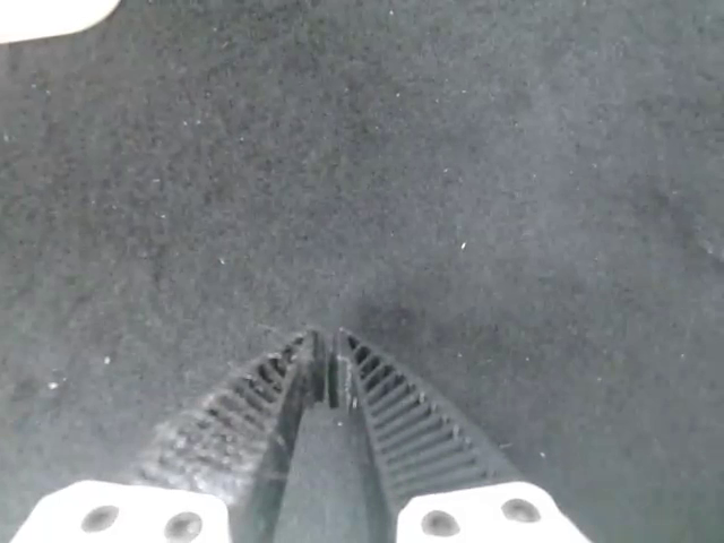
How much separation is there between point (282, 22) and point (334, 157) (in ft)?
0.141

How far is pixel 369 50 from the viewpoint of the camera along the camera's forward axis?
0.148m

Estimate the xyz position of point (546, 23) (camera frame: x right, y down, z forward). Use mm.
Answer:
(54, -68, 145)

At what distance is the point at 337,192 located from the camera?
0.479ft

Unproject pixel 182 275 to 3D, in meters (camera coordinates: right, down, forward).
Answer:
(-0.049, 0.003, 0.145)

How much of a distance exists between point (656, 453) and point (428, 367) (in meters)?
0.064

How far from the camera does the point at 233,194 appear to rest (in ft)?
0.481

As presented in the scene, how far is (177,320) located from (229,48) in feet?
0.263

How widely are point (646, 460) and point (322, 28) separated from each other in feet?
0.490

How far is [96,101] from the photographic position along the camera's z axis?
0.151 meters

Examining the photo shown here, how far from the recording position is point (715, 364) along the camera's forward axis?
0.452 feet

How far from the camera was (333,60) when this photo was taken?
149 mm

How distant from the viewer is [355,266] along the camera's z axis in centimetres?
14.4

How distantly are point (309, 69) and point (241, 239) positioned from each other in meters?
0.053

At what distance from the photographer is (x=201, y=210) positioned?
14.6cm

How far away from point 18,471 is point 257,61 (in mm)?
133

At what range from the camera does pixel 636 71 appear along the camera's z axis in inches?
5.58

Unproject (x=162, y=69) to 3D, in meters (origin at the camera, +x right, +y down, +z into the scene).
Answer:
(-0.056, -0.057, 0.151)
